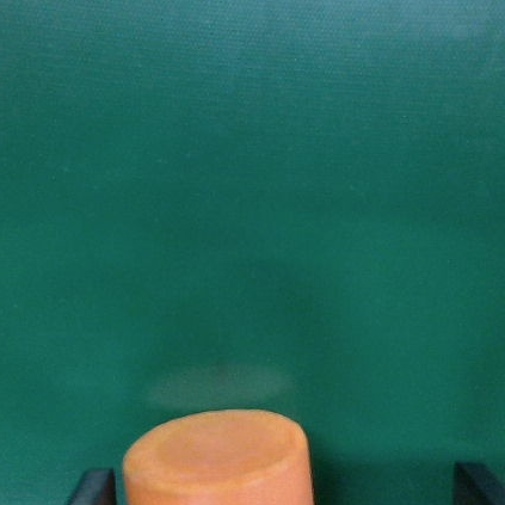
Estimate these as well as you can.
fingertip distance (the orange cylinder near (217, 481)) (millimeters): 44
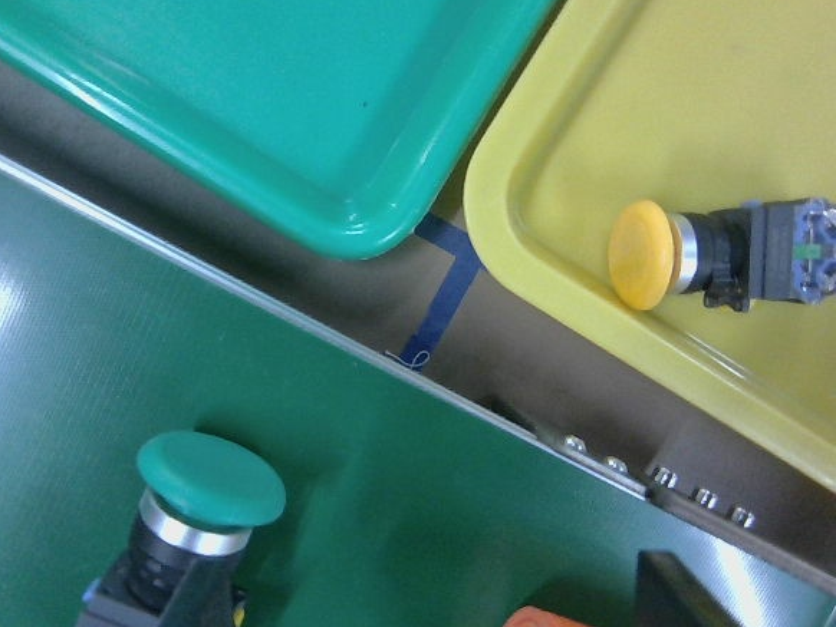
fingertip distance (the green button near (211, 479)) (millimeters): 58
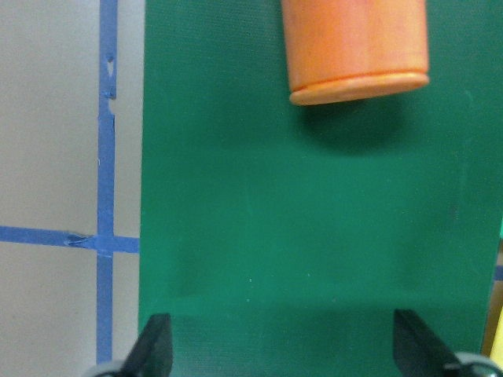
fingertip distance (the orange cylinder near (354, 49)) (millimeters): 113
